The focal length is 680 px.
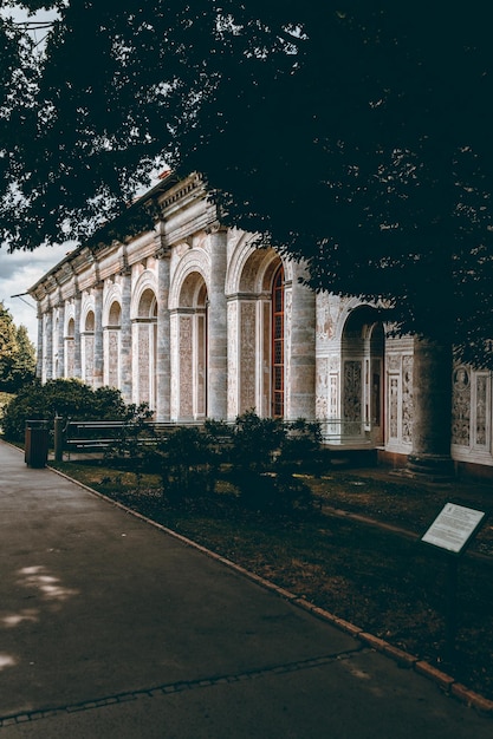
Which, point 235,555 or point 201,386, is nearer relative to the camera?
point 235,555

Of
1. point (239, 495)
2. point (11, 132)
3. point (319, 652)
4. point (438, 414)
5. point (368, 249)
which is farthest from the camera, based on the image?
point (438, 414)

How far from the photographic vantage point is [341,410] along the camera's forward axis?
16.1 meters

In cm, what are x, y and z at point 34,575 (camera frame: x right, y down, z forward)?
(-206, 201, 664)

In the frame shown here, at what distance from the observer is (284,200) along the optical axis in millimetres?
6504

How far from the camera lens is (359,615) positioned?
18.0 ft

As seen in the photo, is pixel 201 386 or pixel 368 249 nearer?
pixel 368 249

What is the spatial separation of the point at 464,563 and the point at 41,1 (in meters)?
8.08

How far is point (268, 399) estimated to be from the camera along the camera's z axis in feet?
65.3

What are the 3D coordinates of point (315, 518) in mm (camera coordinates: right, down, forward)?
(960, 2093, 9539)

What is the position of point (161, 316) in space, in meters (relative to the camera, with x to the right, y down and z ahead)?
(-3.06, -1.89, 24.53)

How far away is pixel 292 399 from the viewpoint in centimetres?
1683

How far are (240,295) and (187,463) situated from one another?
31.9 feet

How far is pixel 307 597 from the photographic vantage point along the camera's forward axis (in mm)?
5957

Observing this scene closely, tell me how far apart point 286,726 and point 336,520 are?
5859mm

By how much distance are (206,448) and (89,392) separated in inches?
533

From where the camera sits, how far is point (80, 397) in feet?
69.3

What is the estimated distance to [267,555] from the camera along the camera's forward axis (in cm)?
742

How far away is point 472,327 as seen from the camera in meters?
6.94

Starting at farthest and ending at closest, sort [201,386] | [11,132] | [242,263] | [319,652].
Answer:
[201,386] → [242,263] → [11,132] → [319,652]

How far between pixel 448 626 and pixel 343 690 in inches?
38.6

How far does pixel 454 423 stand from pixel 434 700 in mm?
9652

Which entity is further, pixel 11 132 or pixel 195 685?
pixel 11 132
